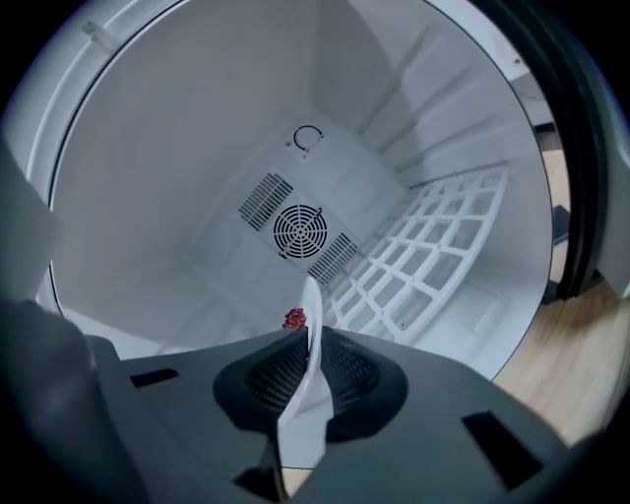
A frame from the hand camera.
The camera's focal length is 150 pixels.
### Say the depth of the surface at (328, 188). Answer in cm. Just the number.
21.5

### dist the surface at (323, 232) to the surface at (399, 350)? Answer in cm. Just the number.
18.5

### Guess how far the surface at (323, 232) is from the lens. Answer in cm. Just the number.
22.7

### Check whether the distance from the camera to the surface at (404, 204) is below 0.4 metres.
Yes.

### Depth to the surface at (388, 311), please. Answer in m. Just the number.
0.100

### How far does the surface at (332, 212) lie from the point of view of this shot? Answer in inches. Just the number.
8.8

